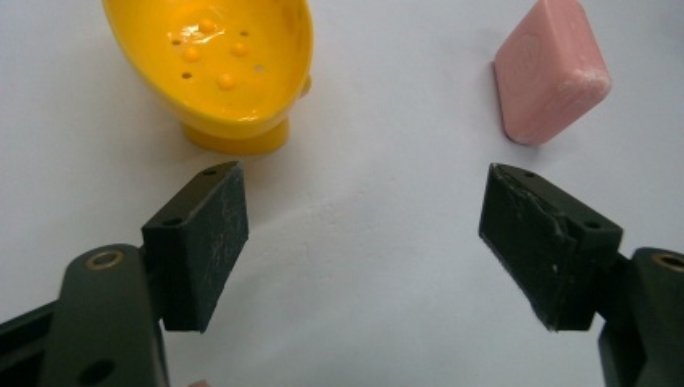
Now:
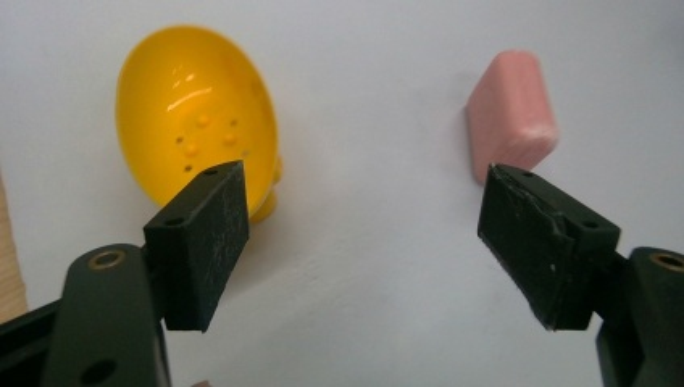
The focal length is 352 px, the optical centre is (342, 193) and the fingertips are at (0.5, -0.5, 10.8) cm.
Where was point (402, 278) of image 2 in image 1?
[432, 229]
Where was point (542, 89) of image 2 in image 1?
[591, 35]
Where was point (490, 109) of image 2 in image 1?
[530, 55]
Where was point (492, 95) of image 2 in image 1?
[534, 41]
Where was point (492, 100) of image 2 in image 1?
[534, 46]
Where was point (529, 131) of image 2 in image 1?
[583, 73]
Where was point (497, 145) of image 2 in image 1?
[542, 91]
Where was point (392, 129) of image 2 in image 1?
[416, 74]
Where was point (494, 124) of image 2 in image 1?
[537, 69]
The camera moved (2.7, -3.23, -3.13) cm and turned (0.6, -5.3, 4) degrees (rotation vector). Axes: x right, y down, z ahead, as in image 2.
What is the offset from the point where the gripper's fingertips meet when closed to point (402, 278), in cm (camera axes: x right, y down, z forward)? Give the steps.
Same point in image 1: (432, 229)
Lens distortion: small
With the camera's turn undone = (432, 229) rotated by (-0.6, 5.3, -4) degrees = (470, 226)
Disparity in x = 470 - 402 = 68 px
Pixels from centre = 470 - 342 = 128 px
Depth = (focal length * move right - pixels from centre * move ahead) / disparity = (352 * 2.7 - 128 * (-3.13)) / 68 = (950.4 - (-400.64)) / 68 = 1351.04 / 68 = 19.9 cm
Right of the camera = (x - centre x) * depth / focal length = (402 - 342) * 19.9 / 352 = 3.4 cm
Down from the camera = (y - centre y) * depth / focal length = (278 - 193) * 19.9 / 352 = 4.8 cm
From the fingertips = (right, down, depth) - fingertips = (3.4, 4.8, 19.9) - (0.5, -0.5, 10.8) = (2.9, 5.3, 9.1) cm
Would the fingertips close on that exact spot? no
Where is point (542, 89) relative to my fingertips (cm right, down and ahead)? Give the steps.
Same point in image 1: (591, 35)
Lens distortion: small
With the camera's turn undone = (591, 35) rotated by (-0.6, 5.3, -4) degrees = (629, 9)
Disparity in x = 629 - 542 = 87 px
Pixels from centre = 629 - 342 = 287 px
Depth = (focal length * move right - pixels from centre * move ahead) / disparity = (352 * 2.7 - 287 * (-3.13)) / 87 = (950.4 - (-898.31)) / 87 = 1848.71 / 87 = 21.2 cm
Right of the camera ≈ 12.2 cm
Down from the camera ≈ -6.4 cm
From the fingertips = (right, down, depth) - fingertips = (12.2, -6.4, 21.2) - (0.5, -0.5, 10.8) = (11.7, -5.9, 10.4) cm
Would the fingertips close on that exact spot? no
